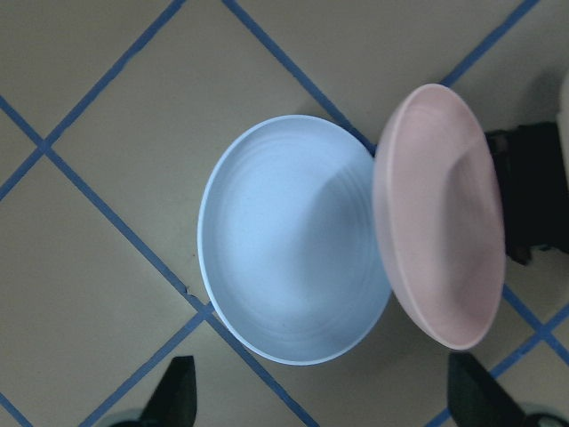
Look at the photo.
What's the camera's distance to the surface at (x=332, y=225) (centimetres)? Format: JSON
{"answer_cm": 38.0}
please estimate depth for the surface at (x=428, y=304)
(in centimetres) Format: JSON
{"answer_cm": 31.9}
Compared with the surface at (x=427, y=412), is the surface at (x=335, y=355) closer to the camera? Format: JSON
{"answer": true}
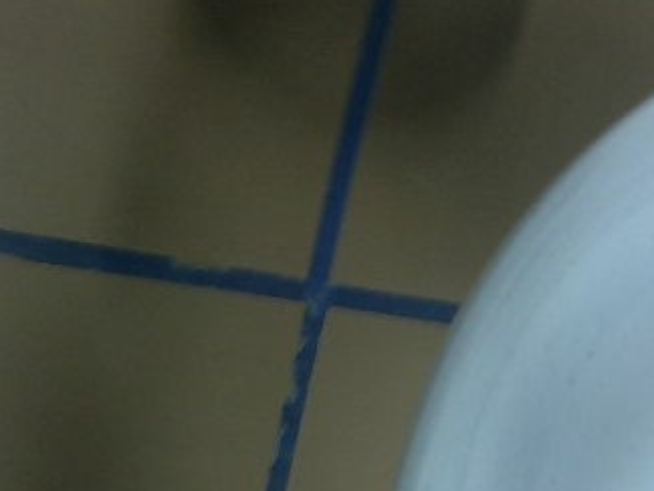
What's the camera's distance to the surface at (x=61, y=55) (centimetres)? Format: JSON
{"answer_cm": 34.5}
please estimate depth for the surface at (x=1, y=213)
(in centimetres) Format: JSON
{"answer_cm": 34.5}
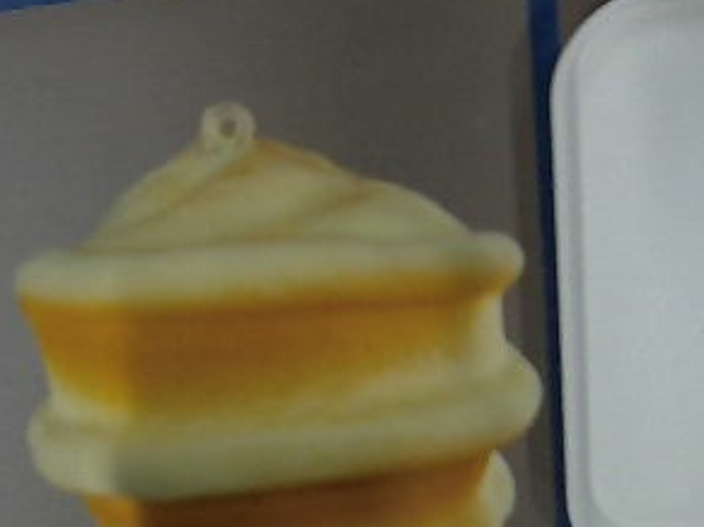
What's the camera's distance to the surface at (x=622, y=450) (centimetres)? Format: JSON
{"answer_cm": 44.6}
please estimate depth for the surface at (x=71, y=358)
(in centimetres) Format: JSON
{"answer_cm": 12.4}
